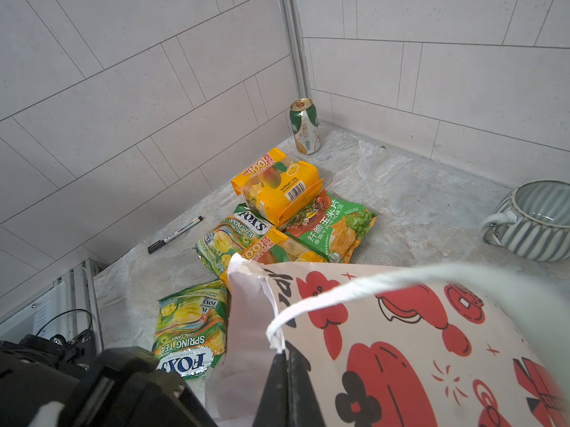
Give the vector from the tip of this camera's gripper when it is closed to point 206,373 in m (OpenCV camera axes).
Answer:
(-0.116, 0.164, 0.250)

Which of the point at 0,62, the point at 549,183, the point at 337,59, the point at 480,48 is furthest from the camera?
the point at 337,59

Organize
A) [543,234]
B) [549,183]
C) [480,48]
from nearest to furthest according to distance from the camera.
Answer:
[543,234] → [549,183] → [480,48]

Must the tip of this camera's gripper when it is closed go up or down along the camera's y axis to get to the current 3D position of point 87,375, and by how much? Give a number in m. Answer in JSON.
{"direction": "down", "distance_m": 0.022}

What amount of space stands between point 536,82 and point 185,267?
658mm

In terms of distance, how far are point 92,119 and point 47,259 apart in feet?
1.09

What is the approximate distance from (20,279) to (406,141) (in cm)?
94.8

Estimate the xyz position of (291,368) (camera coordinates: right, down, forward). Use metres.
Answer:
(0.002, 0.050, 0.079)

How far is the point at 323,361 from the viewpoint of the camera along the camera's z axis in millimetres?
116

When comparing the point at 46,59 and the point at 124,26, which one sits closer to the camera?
the point at 46,59

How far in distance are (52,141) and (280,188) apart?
460 millimetres

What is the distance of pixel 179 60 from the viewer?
55.9cm

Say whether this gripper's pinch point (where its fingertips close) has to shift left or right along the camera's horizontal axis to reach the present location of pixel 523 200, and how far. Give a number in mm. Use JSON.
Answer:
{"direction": "right", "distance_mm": 354}

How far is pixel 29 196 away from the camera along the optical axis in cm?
50.3

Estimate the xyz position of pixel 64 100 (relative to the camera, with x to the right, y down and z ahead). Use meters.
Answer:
(-0.422, -0.203, 0.479)

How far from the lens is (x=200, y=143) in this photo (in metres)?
0.66

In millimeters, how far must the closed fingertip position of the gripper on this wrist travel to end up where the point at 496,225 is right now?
379

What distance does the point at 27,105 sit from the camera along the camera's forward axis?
0.45 metres

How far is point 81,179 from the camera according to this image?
1.779 ft

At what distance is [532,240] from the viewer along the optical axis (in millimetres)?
307

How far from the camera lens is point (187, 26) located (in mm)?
543

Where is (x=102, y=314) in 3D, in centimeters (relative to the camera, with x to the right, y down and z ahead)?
(-37.5, 19.4, 48.4)

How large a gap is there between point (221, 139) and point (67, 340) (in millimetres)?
536

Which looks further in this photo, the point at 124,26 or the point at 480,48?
the point at 124,26

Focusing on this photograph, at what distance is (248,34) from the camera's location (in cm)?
61.6

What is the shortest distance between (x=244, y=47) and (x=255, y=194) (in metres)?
0.38

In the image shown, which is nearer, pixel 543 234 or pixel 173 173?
pixel 543 234
